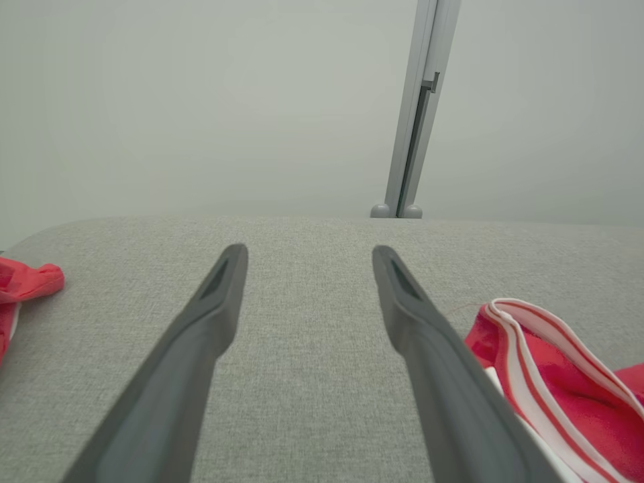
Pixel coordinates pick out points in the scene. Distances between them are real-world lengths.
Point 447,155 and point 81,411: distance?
66.6 centimeters.
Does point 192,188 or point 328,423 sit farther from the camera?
Point 192,188.
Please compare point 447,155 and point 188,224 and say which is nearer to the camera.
Point 188,224.
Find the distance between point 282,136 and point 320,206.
17.0 centimeters.
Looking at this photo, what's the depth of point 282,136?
63.4 centimeters.
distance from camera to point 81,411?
18.6 centimeters.
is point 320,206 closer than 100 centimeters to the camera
Yes.
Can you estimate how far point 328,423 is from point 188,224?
28.9 centimeters.
